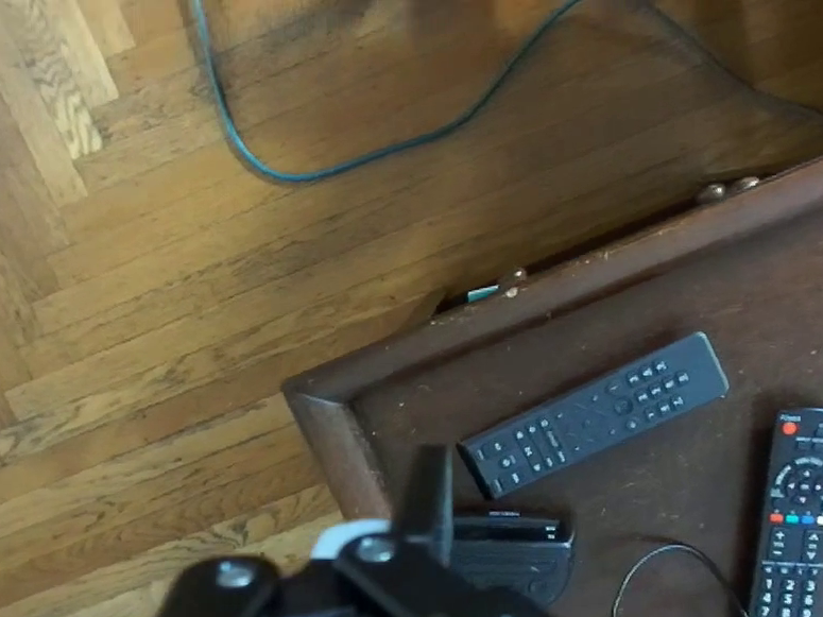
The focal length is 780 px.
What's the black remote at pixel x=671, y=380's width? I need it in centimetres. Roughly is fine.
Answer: 4
